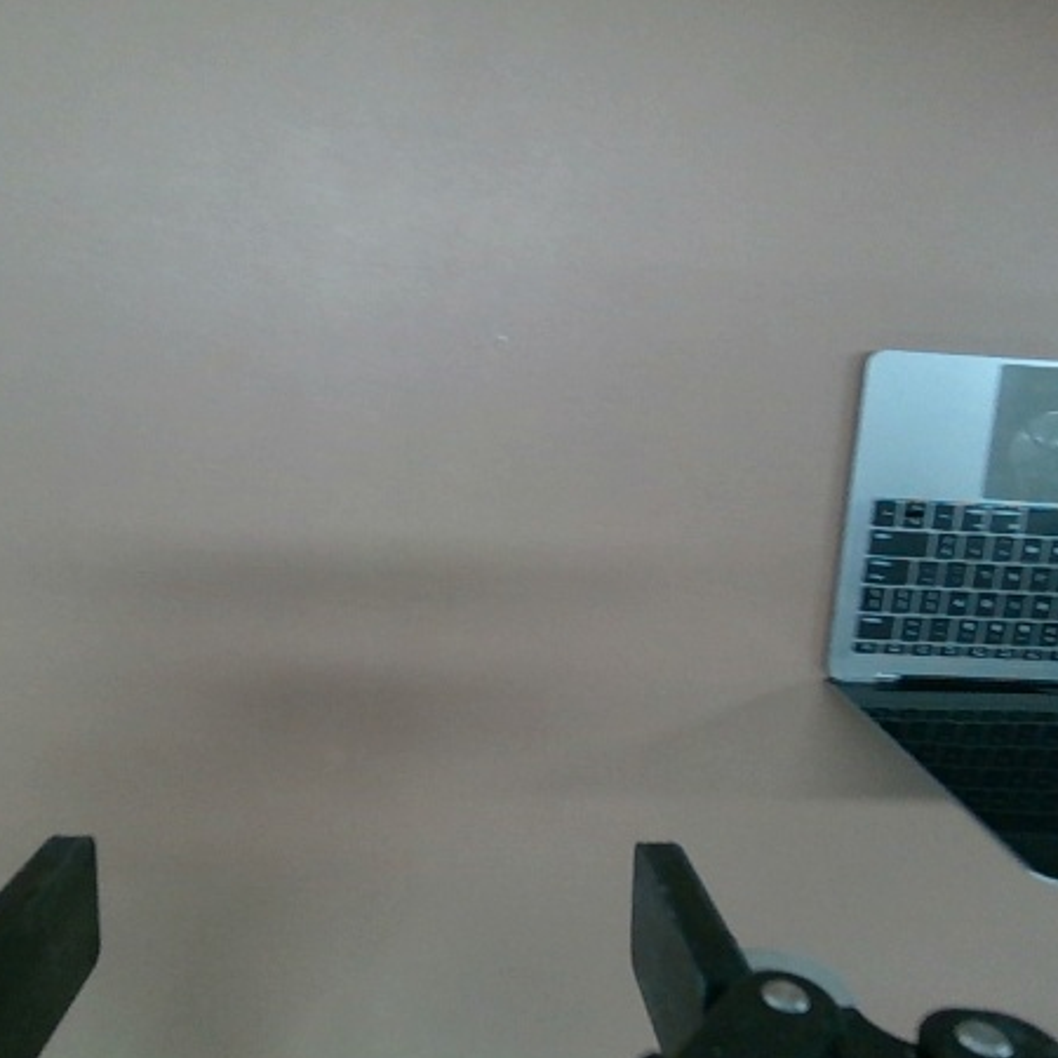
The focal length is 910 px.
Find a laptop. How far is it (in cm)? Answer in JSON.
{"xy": [1000, 617], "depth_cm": 58.2}
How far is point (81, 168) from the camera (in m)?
0.514
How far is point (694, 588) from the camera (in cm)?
57.3
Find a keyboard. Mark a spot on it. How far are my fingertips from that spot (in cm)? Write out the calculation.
Where the fingertips would meet: pixel (368, 860), depth ≈ 16.4 cm
Keyboard: pixel (965, 577), depth ≈ 57.5 cm
Forward = object depth - fingertip depth = 57.5 - 16.4 = 41.1 cm
Right of the fingertips ≈ 35.3 cm
Down from the fingertips ≈ -2.3 cm
Distance = √(forward² + right² + down²) = √(41.1² + 35.3² + (-2.3)²) = 54.2 cm
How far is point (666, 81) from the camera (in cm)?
52.3
